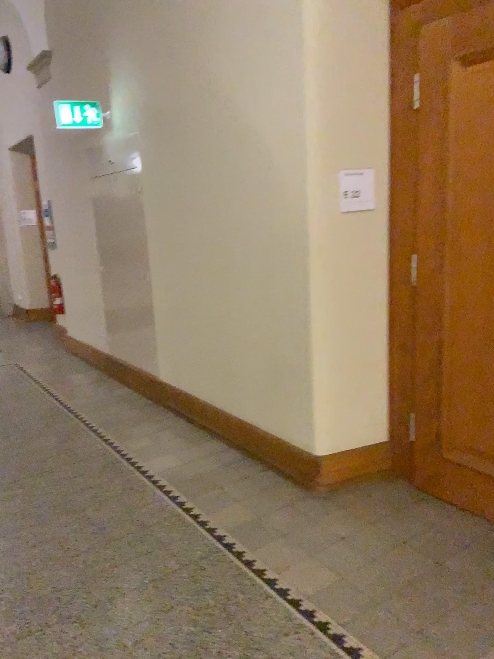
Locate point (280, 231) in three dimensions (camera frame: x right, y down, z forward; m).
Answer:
(0.19, -0.50, 3.01)

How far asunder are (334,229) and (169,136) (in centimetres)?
170

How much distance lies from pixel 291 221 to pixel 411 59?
97 cm

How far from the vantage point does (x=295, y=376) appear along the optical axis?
3088mm

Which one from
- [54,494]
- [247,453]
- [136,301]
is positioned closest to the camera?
[54,494]

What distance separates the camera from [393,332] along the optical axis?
9.86 ft

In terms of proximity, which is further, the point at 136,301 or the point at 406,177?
the point at 136,301

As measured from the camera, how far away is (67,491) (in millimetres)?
3154

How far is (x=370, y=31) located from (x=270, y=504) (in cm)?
245

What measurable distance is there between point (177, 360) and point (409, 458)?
78.3 inches

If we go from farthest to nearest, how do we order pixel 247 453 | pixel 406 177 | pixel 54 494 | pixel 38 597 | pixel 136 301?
pixel 136 301 → pixel 247 453 → pixel 54 494 → pixel 406 177 → pixel 38 597

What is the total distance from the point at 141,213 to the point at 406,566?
327 centimetres

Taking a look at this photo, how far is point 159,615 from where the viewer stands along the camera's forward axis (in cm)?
215

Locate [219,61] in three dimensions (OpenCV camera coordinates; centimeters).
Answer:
(-16, -154, 324)

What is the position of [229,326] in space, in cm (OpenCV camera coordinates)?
(-11, 3, 362)

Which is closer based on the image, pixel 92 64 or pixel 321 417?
pixel 321 417

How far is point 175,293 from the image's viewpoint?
13.8ft

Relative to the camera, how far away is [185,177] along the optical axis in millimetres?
3783

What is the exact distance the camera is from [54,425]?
4191 millimetres

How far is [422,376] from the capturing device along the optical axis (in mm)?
2928

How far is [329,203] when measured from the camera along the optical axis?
2.75 metres

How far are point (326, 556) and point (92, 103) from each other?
13.8 ft
